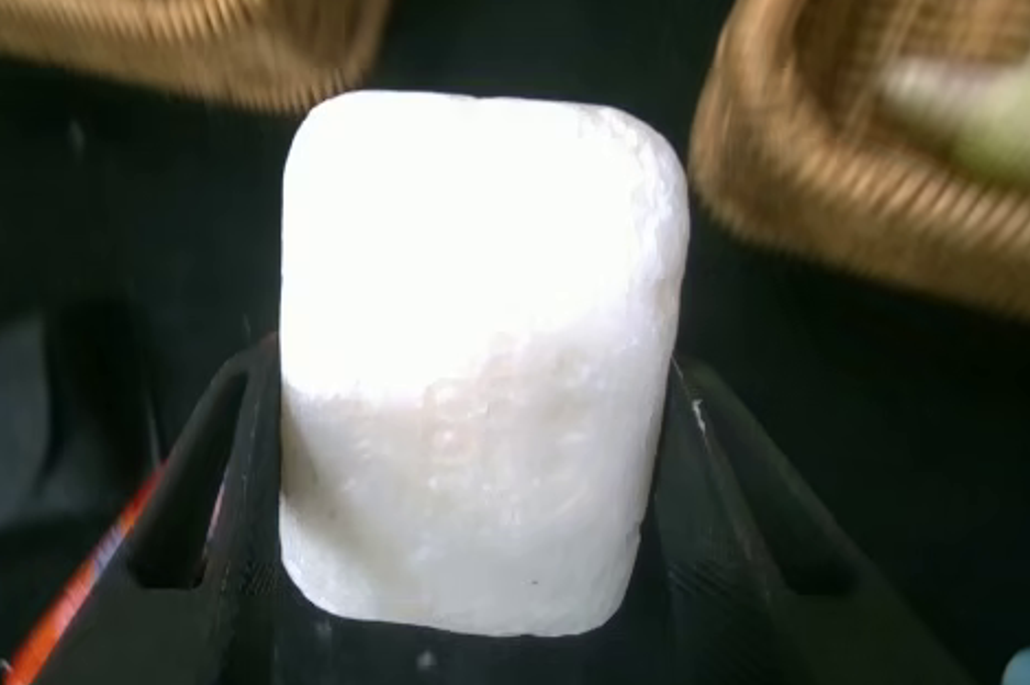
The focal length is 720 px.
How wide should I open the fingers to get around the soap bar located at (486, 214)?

~62 mm

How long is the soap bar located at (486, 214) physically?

~90 mm

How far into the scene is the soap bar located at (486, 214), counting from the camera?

~108 mm

